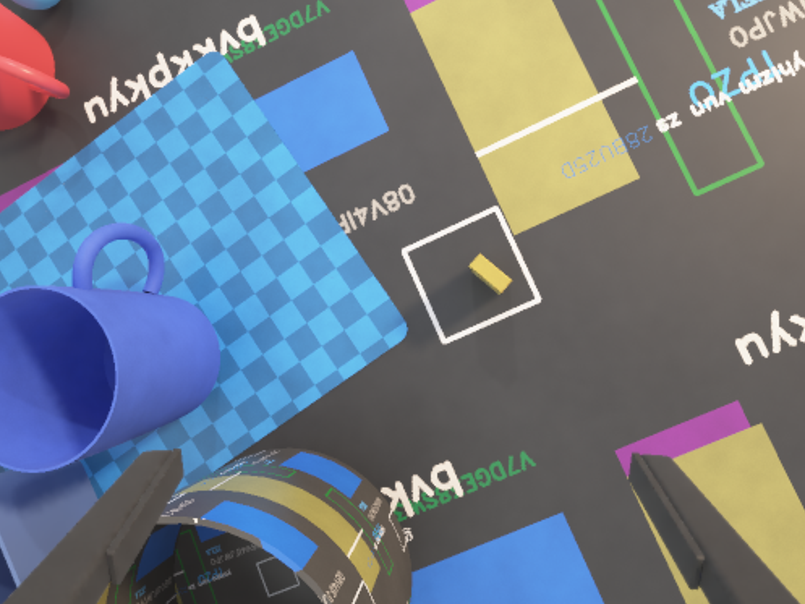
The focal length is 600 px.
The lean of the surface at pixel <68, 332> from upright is 2°.
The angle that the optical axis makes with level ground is 82°.
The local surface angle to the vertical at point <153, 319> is 1°.
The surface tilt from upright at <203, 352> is 3°.
